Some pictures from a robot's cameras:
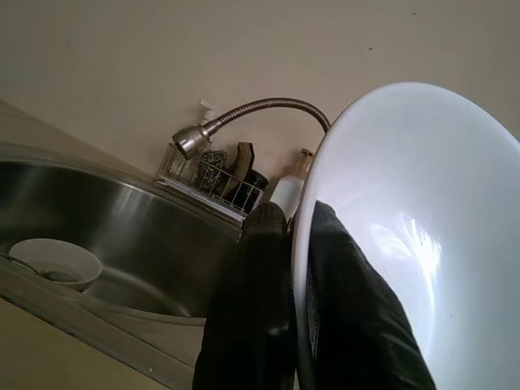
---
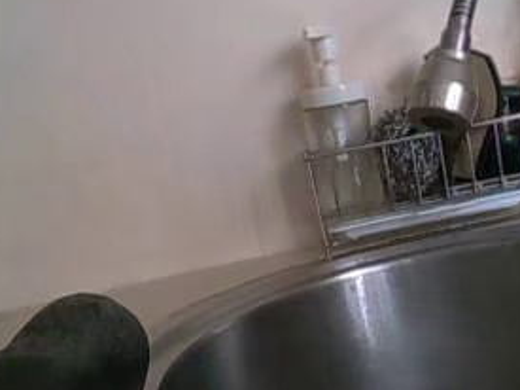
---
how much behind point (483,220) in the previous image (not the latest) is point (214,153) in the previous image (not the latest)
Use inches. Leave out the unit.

18.5

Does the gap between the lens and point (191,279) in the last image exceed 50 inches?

no

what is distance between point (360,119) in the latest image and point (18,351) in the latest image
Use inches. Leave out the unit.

22.7

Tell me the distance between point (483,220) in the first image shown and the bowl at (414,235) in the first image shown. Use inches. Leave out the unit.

1.2

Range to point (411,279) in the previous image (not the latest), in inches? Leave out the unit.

5.7

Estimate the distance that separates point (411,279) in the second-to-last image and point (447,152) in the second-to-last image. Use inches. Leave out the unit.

2.2

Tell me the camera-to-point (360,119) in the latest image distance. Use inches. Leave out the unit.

25.4

